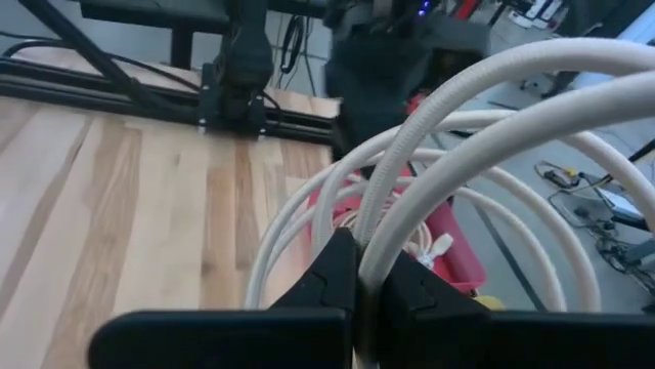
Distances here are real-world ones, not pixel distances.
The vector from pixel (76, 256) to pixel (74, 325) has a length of 82 millimetres.
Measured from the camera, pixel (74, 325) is 339 millimetres away.
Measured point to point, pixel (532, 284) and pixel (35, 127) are 2434 millimetres apart.
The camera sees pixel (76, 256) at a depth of 383 millimetres.
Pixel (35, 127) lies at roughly 483 millimetres from the camera.
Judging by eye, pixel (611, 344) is 36 millimetres from the camera.
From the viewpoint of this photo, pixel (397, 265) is 78 millimetres away.
